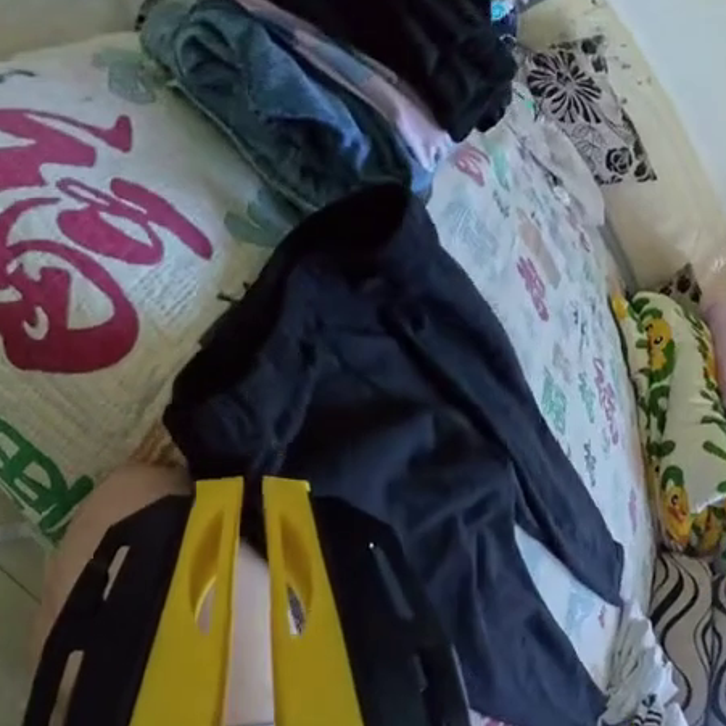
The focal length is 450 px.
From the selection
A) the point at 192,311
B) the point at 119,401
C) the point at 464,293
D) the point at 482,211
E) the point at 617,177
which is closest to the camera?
the point at 119,401

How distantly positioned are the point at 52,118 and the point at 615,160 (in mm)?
2463

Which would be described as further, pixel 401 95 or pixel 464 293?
pixel 464 293

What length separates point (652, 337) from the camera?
179.9cm

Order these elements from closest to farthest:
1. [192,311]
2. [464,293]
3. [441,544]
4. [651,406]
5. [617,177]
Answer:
[192,311] → [441,544] → [464,293] → [651,406] → [617,177]

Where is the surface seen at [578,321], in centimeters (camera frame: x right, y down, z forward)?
(61.9, -13.9, 126.5)

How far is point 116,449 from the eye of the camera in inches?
11.49

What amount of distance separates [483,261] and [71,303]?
0.736 meters

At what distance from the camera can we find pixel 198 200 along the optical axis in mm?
396

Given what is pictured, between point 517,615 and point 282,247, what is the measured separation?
54.9 centimetres

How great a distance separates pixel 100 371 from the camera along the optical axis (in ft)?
0.947

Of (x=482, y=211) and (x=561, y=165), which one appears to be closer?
(x=482, y=211)

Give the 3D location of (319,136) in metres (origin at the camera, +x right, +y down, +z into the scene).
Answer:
(-0.030, -0.202, 0.385)

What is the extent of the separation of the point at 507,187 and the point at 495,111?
86.8 cm

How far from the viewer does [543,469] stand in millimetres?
672

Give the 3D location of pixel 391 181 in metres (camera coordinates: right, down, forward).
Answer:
(0.030, -0.162, 0.401)

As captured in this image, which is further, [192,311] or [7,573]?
[7,573]

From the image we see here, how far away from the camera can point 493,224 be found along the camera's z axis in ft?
3.239

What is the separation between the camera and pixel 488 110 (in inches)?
16.49

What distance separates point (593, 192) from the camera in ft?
6.533

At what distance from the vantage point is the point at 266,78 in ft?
1.142

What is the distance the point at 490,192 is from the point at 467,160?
9.3 centimetres

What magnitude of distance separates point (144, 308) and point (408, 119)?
275 mm
